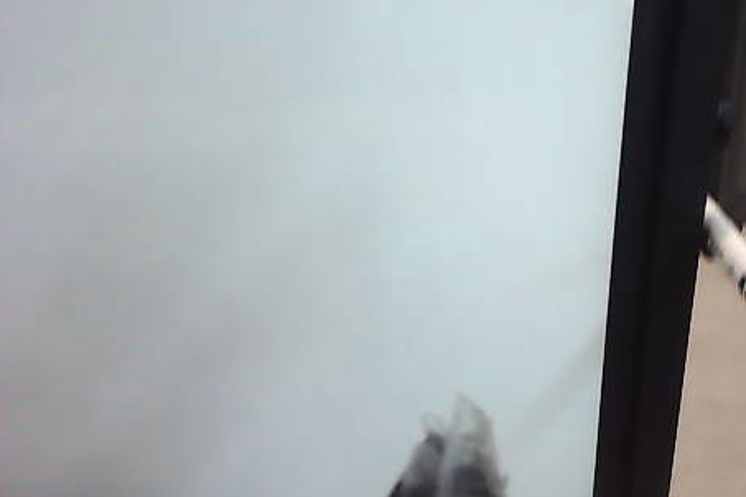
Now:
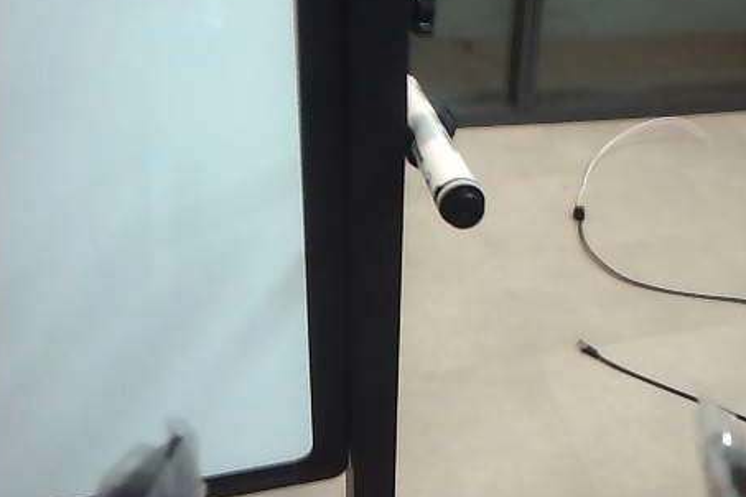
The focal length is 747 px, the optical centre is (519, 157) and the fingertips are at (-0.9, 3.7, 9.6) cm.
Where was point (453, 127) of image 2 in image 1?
[739, 226]
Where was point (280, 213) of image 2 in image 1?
[585, 293]
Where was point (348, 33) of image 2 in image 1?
[664, 150]
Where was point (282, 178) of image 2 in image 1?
[593, 265]
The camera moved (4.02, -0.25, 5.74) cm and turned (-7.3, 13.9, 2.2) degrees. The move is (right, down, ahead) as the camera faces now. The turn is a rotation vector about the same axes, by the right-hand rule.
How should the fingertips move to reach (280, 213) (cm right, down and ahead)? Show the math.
Match in image 1: (585, 293)
Lens distortion: small
Corrected for the turn = (585, 293) rotated by (7.3, -13.9, -2.2) degrees = (406, 197)
Shift in x = 406 - 280 = 126 px
Pixels from centre = 406 - 519 = -113 px
Depth = (focal length * move right - pixels from centre * move ahead) / shift = (747 * 4.02 - (-113) * 5.74) / 126 = (3002.94 - (-648.62)) / 126 = 3651.56 / 126 = 29.0 cm
Right of the camera = (x - centre x) * depth / focal length = (280 - 519) * 29.0 / 747 = -9.3 cm
Down from the camera = (y - centre y) * depth / focal length = (213 - 157) * 29.0 / 747 = 2.2 cm
Offset = (right, down, depth) - fingertips = (-9.3, 2.2, 29.0) - (-0.9, 3.7, 9.6) = (-8.4, -1.5, 19.4) cm
Between the fingers? no
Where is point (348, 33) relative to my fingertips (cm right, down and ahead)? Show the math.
Match in image 1: (664, 150)
Lens distortion: small
Corrected for the turn = (664, 150) rotated by (7.3, -13.9, -2.2) degrees = (479, 53)
Shift in x = 479 - 348 = 131 px
Pixels from centre = 479 - 519 = -40 px
Depth = (focal length * move right - pixels from centre * move ahead) / shift = (747 * 4.02 - (-40) * 5.74) / 131 = (3002.94 - (-229.6)) / 131 = 3232.54 / 131 = 24.7 cm
Right of the camera = (x - centre x) * depth / focal length = (348 - 519) * 24.7 / 747 = -5.7 cm
Down from the camera = (y - centre y) * depth / focal length = (33 - 157) * 24.7 / 747 = -4.1 cm
Offset = (right, down, depth) - fingertips = (-5.7, -4.1, 24.7) - (-0.9, 3.7, 9.6) = (-4.8, -7.8, 15.1) cm
Between the fingers? no
